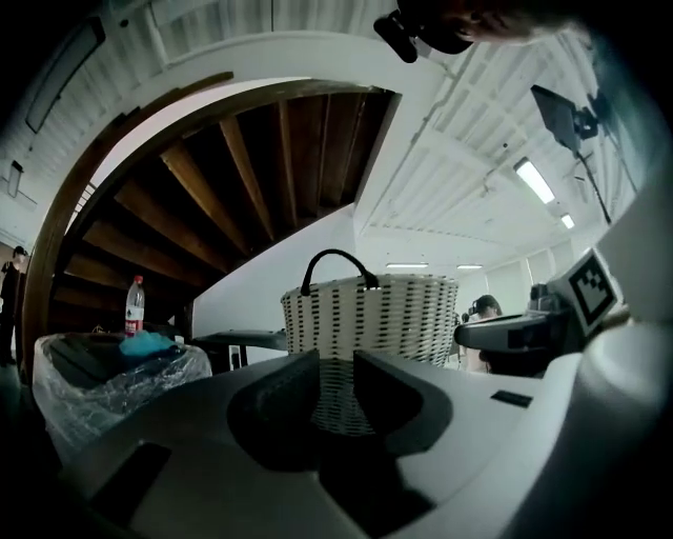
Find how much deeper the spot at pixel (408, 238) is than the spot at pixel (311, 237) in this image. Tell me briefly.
About 128.3 centimeters further away.
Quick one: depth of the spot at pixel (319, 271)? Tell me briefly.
Roughly 165.9 centimeters.
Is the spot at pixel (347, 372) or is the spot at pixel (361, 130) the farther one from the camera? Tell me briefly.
The spot at pixel (361, 130) is the more distant one.
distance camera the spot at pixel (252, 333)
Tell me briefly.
Roughly 103.3 centimeters from the viewpoint.
